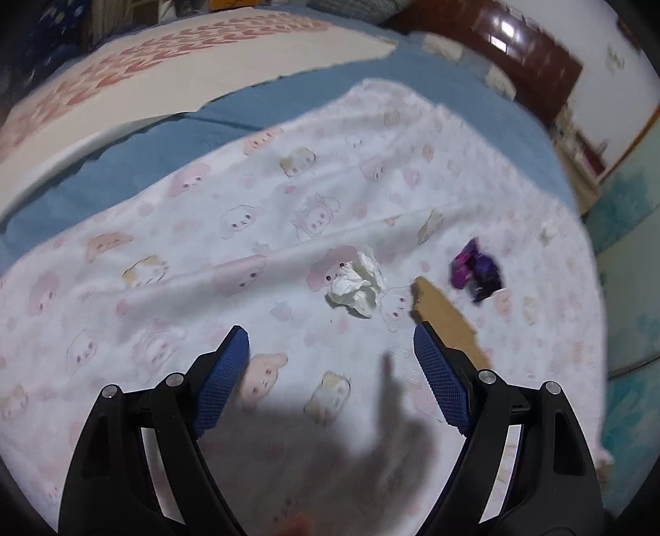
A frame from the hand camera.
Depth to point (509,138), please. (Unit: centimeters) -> About 44.5 cm.
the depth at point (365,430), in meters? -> Point (365,430) sits about 0.116 m away.
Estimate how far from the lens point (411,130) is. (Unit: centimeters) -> 26.2 cm.
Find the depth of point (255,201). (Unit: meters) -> Depth: 0.171 m.
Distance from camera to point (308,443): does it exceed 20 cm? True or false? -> false
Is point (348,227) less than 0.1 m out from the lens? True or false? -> false
